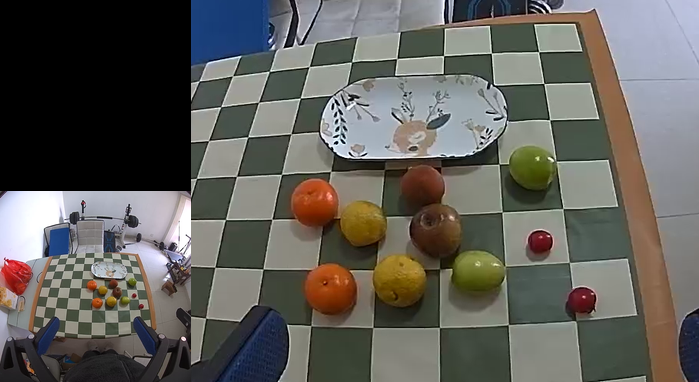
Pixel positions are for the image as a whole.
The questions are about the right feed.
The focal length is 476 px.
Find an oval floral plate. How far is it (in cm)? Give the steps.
Position in the image: (414, 119)
Opposite edges: (320, 120), (507, 115)
Span in pixels = sqrt((507 - 320)^2 + (120 - 115)^2) = 187 px
True span: about 27.4 cm
Depth = focal length * true span / span in pixels = 476 * 27.4 / 187 = 69.7 cm
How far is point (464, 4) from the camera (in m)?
1.75
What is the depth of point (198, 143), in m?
0.69
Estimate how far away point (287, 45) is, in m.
1.28
